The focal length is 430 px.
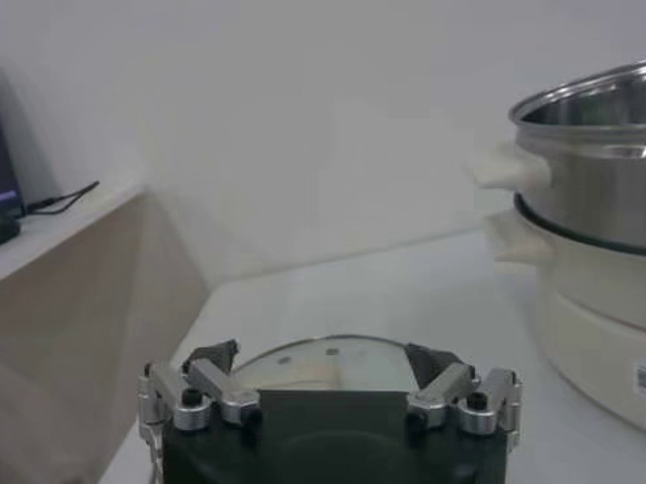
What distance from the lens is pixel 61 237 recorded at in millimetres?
492

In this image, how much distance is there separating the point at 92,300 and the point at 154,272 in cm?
14.0

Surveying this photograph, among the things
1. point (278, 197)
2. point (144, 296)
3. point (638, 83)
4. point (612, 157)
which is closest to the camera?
point (612, 157)

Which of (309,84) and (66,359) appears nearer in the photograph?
(309,84)

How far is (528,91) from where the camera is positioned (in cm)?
61.8

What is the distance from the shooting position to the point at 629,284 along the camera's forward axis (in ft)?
0.889

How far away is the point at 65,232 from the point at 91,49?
0.308 meters

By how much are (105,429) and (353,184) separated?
73.3cm

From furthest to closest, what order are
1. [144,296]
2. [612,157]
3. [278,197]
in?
[144,296] → [278,197] → [612,157]

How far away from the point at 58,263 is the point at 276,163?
441 millimetres

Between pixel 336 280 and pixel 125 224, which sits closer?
pixel 336 280

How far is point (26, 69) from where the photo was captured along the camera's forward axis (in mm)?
643

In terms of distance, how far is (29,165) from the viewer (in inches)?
27.35

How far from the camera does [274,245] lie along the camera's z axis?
0.720 m

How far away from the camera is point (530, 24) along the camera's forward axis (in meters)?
0.588

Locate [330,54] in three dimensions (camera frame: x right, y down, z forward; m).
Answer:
(0.011, -0.265, 0.614)

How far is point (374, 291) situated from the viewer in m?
0.593

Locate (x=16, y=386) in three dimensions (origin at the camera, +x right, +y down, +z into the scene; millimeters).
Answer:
(-635, 298, 862)

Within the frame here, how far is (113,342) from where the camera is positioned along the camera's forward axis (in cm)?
81.0

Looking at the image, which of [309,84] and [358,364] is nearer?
[358,364]

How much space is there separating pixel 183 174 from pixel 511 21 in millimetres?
521

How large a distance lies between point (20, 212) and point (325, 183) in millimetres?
475

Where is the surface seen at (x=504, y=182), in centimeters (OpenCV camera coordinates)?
(12.6, -4.2, 30.6)
